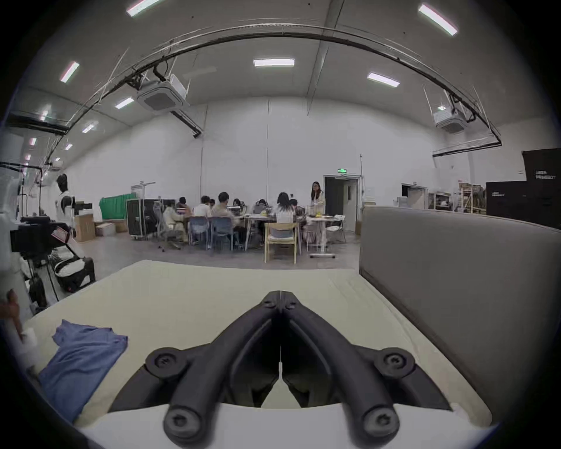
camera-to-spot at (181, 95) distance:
238 cm
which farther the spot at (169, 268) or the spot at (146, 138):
The spot at (146, 138)
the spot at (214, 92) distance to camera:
478 cm
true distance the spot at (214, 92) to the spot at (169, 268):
674 cm
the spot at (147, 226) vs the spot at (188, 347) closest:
The spot at (188, 347)
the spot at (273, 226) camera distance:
276 cm
